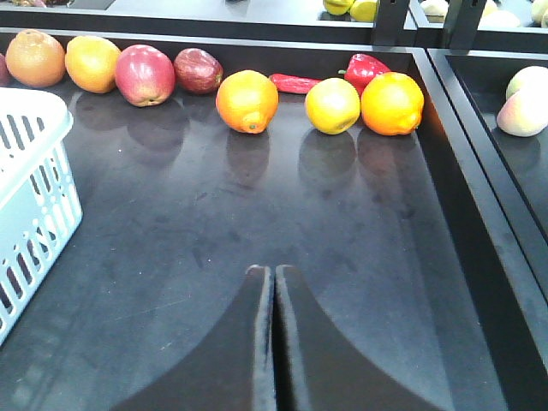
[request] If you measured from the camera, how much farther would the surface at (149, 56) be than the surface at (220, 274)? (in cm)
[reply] ~20.8 cm.
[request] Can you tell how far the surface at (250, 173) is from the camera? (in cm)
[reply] ~59.5 cm.
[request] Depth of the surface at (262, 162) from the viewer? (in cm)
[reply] ~61.5 cm.
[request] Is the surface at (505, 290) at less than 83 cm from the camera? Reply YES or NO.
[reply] YES.
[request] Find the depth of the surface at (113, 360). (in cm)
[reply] ~38.4 cm.
